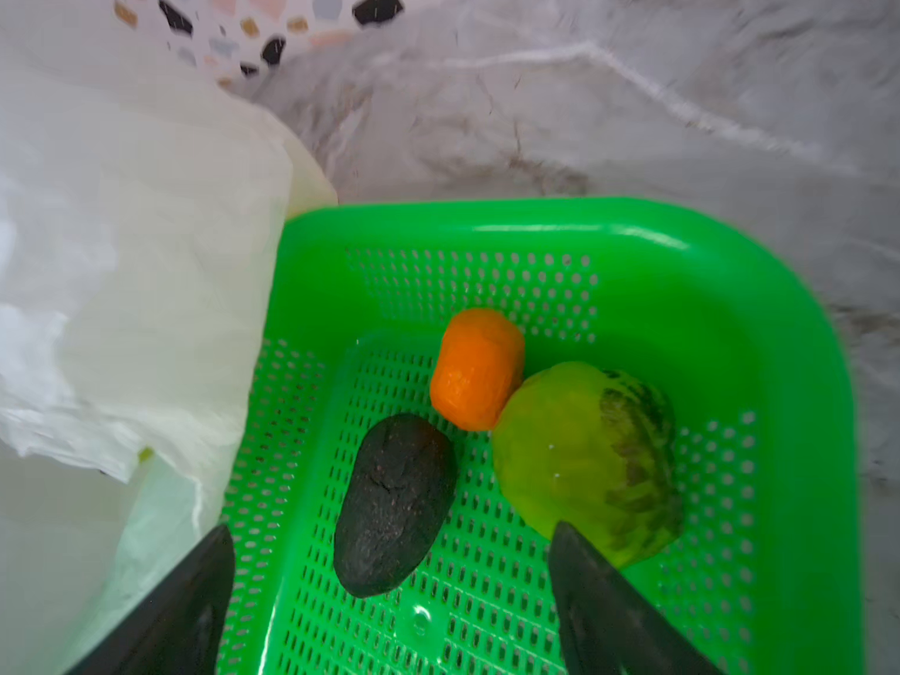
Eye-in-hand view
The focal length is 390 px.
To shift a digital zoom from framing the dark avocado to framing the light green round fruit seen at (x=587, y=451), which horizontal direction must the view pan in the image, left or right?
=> right
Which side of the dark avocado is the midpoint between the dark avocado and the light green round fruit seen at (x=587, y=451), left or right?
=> right
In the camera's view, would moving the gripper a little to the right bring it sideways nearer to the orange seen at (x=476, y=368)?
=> yes
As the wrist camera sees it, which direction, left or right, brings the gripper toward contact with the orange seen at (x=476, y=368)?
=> right
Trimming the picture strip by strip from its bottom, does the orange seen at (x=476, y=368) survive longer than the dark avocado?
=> yes
